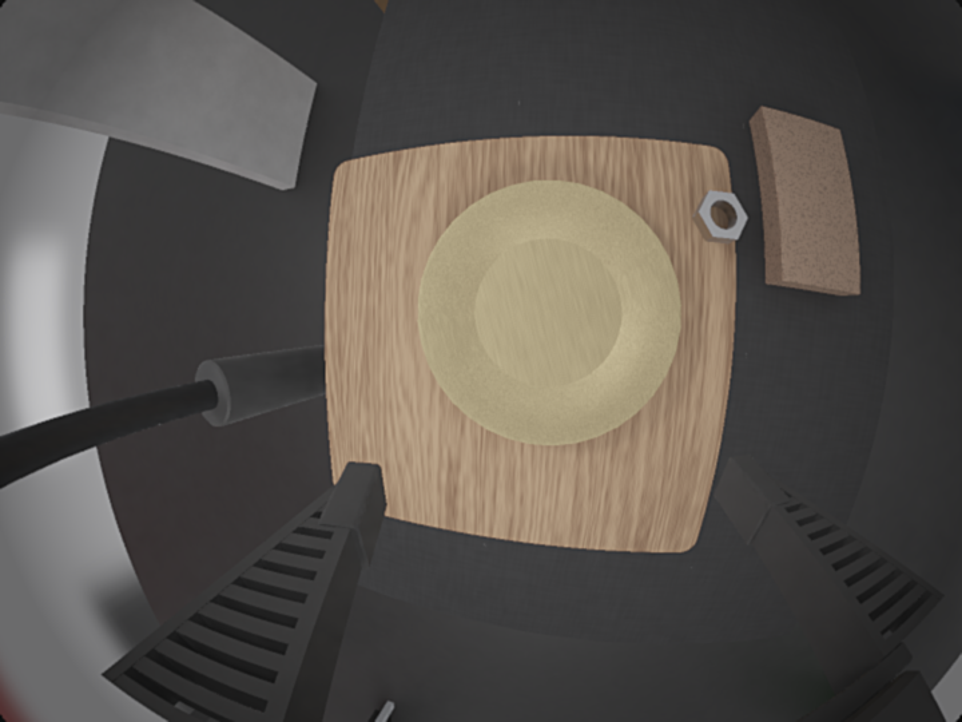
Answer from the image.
> how much further forward from the jaw tips to the spot at pixel (360,396)
Report lengths in inches. Digits only.
9.5
> Give the along-axis distance from the fingertip plane to the nut. Report lengths in inches. Digits only.
7.5
> Along the gripper frame's vertical axis, how far is the nut from where the gripper points in inches? Digits only. Use signs: + is down.
-3.7
> remaining end effector advance to the box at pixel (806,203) in inches? Digits only.
6.2
> With a tolerance of 2 inches, is the gripper pointed at the plate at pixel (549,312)?
yes
> Which way is the box from the fingertips, left or right, and how far in inches? Digits only. Count left as positive.
-9.5
> How far is the spot at pixel (723,337) from the end effector fingertips in inches? Digits only.
9.8
